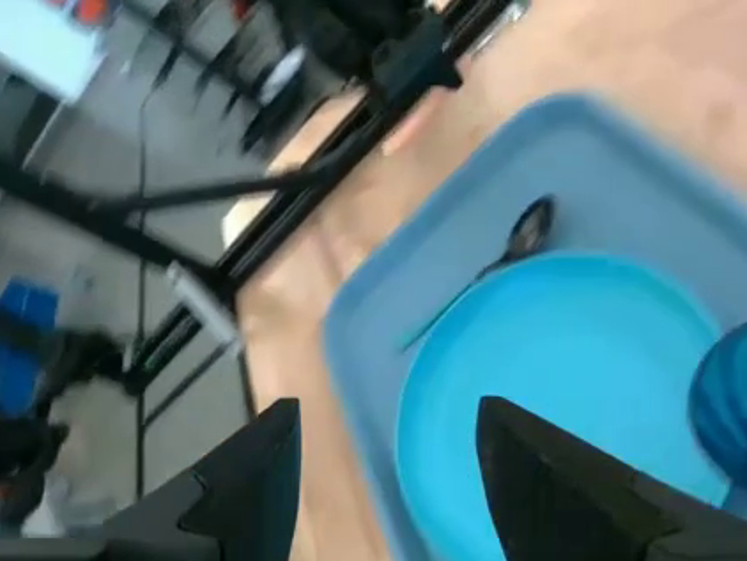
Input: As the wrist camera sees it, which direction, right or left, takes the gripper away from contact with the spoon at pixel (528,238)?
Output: left
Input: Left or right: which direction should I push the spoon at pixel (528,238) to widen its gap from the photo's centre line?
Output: right
